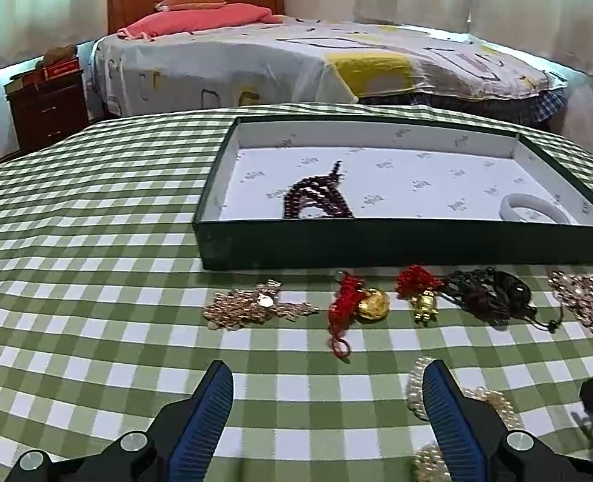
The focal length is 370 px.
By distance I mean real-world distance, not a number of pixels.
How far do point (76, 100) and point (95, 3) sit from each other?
2.154 feet

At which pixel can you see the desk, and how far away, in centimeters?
(26, 308), 19.7 centimeters

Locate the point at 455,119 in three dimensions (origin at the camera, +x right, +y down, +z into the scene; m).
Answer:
(0.267, -0.214, 0.577)

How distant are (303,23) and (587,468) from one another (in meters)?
2.60

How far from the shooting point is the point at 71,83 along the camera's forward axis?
64.93 inches

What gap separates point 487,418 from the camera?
3.00 inches

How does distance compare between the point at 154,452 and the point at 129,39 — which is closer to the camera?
the point at 154,452

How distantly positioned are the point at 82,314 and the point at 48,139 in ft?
6.79

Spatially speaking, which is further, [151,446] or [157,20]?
[157,20]

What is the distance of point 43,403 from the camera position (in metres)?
0.14

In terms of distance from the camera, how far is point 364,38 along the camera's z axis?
100.7cm

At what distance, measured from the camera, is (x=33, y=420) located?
135mm

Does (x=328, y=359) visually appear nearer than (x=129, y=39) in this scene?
Yes

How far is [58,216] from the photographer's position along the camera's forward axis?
29.0 centimetres

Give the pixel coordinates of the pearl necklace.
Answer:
(436,476)

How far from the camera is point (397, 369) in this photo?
6.50 inches

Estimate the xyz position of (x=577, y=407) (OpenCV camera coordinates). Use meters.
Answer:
(0.141, 0.081, 0.135)

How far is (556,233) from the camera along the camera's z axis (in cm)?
21.0

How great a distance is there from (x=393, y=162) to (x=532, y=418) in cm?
27.5
